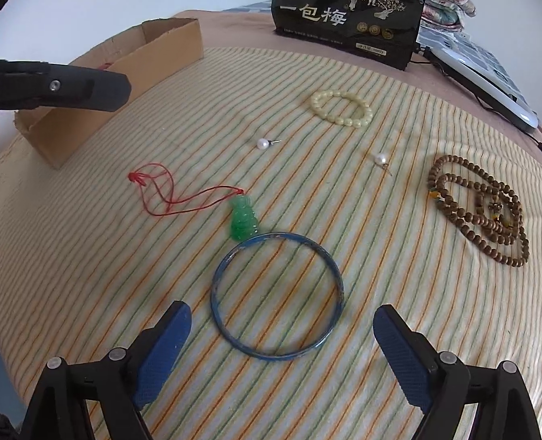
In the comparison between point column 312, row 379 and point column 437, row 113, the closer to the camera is point column 312, row 379.
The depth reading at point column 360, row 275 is 5.1 inches.
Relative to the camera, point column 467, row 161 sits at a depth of 6.6 inches.
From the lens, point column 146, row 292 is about 5.0 inches away.
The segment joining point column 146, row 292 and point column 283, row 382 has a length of 3.6 inches.
